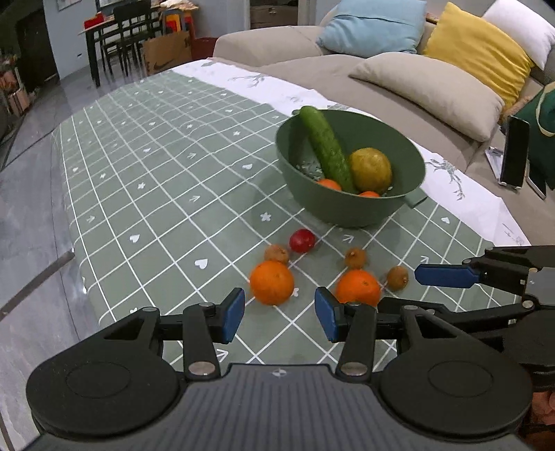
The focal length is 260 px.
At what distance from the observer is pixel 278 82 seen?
2.055 ft

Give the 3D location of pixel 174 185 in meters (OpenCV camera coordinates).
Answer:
(-0.157, -0.070, 0.365)

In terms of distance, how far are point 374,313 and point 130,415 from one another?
88 mm

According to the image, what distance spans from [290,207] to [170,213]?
0.163 meters

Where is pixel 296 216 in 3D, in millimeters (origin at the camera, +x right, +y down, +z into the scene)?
(23, -19, 330)

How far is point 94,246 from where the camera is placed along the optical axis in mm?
292

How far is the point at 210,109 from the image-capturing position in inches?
20.41

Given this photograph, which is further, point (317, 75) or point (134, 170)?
point (317, 75)

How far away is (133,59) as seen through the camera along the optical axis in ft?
7.535

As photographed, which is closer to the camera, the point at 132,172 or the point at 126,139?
the point at 132,172

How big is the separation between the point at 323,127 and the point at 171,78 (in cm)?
65.9

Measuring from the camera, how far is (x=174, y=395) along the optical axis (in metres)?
0.050

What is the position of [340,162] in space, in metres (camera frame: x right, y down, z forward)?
(0.079, -0.089, 0.320)

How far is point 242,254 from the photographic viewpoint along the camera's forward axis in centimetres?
29.4

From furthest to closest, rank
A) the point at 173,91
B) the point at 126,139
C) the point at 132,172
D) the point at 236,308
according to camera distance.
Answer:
the point at 173,91
the point at 126,139
the point at 132,172
the point at 236,308

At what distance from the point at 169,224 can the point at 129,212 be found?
76mm

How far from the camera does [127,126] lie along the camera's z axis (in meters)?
0.491

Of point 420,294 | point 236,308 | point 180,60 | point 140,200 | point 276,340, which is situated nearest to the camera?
point 236,308

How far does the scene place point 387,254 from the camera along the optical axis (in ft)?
0.974

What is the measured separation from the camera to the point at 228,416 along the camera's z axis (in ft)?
0.149

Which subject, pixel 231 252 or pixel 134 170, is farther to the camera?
pixel 134 170

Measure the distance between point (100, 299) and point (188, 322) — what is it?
24.5cm

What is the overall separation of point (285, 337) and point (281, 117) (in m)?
0.425
